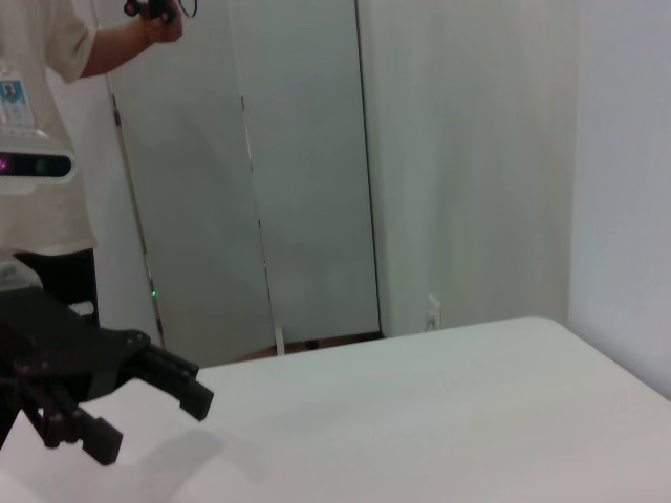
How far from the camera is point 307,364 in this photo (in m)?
0.706

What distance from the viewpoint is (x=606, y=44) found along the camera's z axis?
619 millimetres

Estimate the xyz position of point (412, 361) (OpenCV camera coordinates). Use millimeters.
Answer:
(77, 119, 699)

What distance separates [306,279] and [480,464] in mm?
1442

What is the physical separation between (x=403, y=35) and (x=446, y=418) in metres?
0.909

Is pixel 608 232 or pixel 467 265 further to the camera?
pixel 467 265

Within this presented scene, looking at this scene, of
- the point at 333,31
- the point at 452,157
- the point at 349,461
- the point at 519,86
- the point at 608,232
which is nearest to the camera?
the point at 349,461

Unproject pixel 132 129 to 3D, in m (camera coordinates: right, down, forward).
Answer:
(-0.581, -0.343, 1.770)

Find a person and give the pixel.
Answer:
[53, 41]

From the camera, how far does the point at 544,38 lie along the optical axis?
2.507 feet

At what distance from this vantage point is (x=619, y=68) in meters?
0.606

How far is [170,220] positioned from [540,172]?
4.240ft

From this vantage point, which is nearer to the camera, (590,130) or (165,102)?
(590,130)

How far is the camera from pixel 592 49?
64.1cm

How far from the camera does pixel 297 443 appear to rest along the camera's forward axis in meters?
0.567

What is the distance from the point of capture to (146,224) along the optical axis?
6.151 ft

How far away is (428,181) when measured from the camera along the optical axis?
1.266 meters

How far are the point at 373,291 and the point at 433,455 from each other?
1.424 metres
